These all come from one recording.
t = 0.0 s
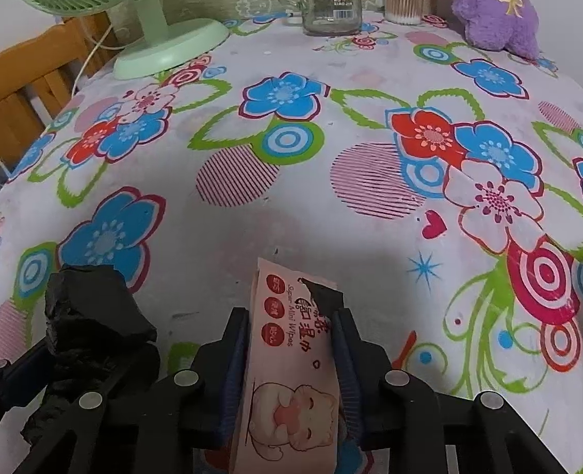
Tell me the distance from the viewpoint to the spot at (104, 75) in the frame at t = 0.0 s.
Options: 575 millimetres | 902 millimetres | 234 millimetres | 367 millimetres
367 millimetres
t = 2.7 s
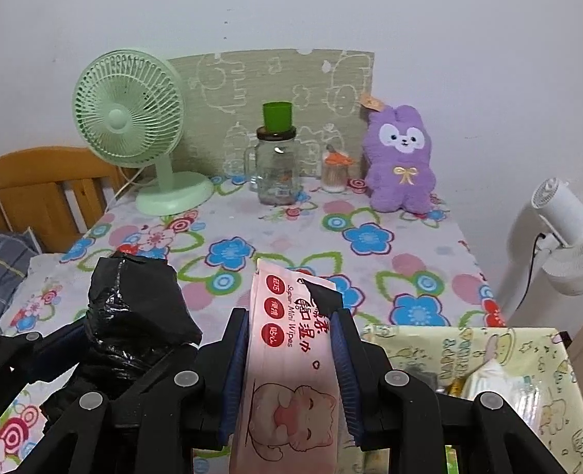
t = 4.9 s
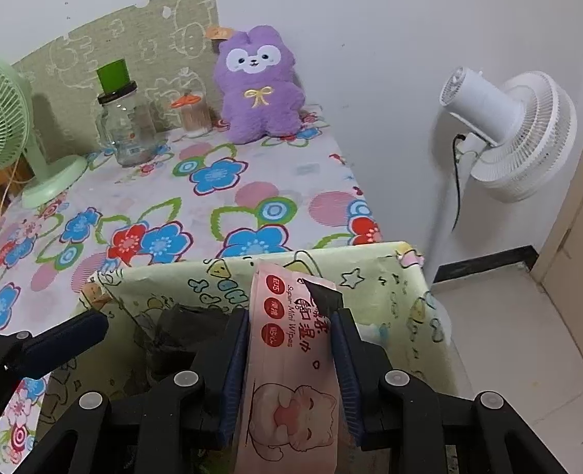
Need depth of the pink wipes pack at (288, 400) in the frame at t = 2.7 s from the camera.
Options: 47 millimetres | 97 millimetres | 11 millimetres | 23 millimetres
97 millimetres
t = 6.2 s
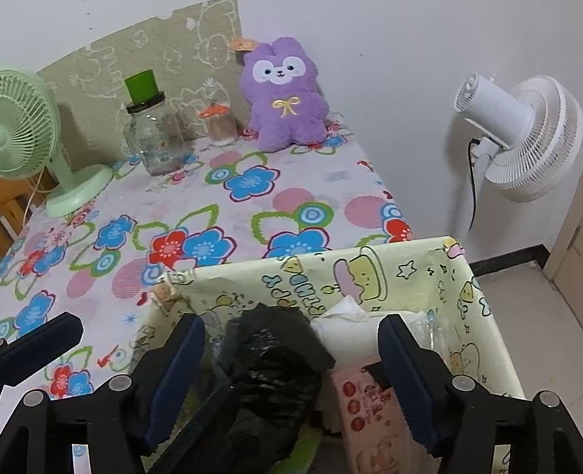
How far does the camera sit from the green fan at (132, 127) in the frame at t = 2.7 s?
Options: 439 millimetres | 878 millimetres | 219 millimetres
439 millimetres
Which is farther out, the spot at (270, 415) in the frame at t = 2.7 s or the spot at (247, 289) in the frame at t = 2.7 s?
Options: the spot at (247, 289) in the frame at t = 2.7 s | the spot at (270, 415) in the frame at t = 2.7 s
the spot at (247, 289) in the frame at t = 2.7 s
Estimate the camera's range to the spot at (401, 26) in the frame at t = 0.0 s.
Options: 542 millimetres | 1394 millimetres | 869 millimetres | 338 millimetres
338 millimetres
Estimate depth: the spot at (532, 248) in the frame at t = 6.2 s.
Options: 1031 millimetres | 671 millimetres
1031 millimetres
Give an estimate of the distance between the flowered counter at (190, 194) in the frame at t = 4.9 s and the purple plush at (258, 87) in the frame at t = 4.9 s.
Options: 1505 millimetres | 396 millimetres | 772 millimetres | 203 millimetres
203 millimetres
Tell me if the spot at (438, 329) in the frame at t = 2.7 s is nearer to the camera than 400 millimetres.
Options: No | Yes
Yes
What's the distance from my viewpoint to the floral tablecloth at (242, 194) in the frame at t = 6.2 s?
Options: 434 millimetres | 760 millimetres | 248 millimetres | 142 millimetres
434 millimetres
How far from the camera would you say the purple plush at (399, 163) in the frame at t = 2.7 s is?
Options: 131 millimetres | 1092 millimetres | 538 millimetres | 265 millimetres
538 millimetres
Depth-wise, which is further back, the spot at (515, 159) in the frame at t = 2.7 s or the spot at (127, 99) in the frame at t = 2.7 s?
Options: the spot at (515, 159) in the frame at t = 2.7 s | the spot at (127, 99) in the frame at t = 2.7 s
the spot at (515, 159) in the frame at t = 2.7 s
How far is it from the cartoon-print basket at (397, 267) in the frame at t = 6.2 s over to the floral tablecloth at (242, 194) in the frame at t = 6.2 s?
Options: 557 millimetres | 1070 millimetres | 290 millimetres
290 millimetres
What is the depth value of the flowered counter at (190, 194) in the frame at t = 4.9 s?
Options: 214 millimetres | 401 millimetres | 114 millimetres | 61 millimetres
401 millimetres
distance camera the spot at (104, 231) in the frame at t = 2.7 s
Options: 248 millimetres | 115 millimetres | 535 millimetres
535 millimetres
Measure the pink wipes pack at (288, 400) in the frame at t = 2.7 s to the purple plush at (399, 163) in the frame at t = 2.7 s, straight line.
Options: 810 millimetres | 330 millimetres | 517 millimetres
517 millimetres
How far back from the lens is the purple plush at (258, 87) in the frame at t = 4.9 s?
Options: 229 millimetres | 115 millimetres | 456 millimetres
456 millimetres
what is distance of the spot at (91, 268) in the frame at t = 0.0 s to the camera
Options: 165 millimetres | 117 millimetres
117 millimetres
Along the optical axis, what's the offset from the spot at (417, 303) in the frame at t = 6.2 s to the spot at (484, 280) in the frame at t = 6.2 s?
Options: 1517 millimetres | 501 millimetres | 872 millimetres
872 millimetres
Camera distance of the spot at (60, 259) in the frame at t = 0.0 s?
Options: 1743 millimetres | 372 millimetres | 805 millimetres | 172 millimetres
172 millimetres
